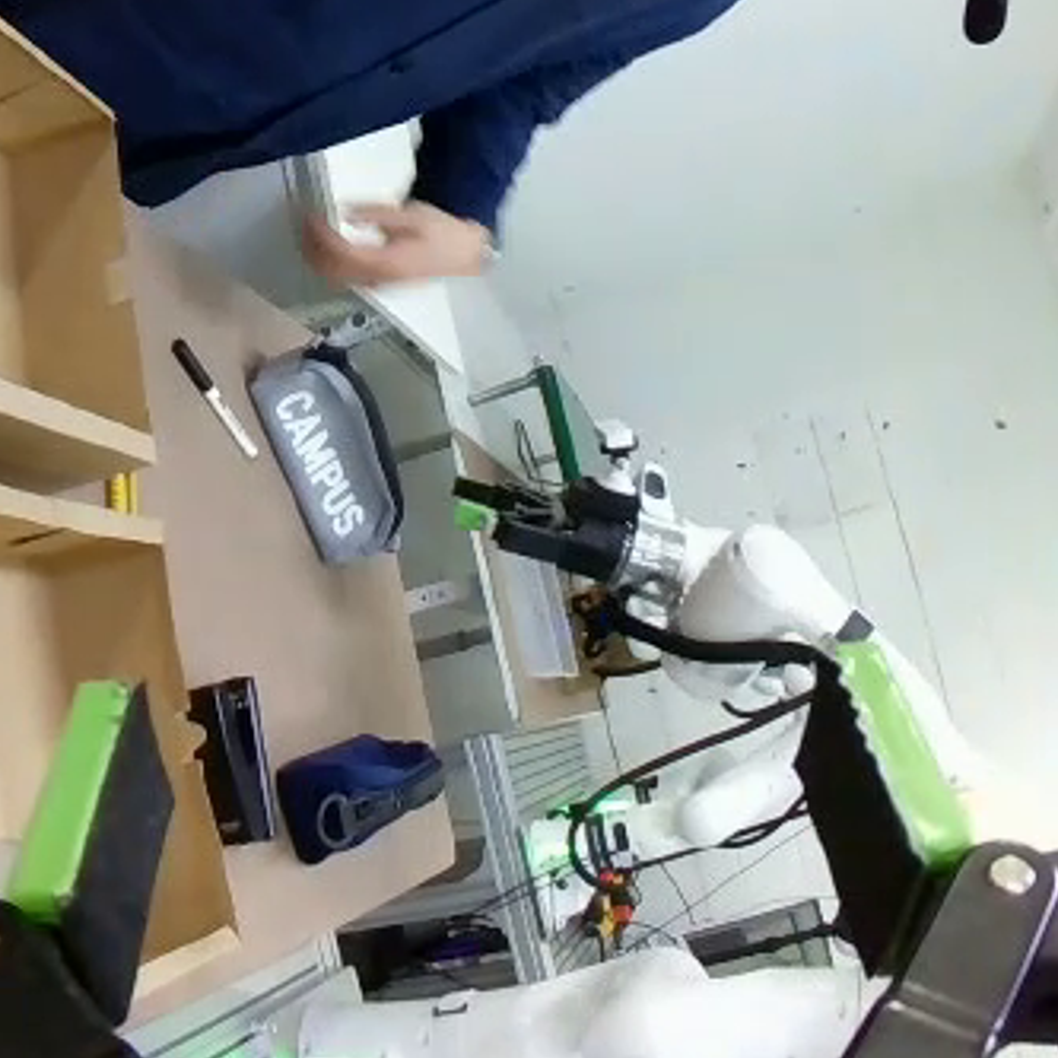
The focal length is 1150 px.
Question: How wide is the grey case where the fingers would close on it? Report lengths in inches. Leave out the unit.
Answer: 4.2

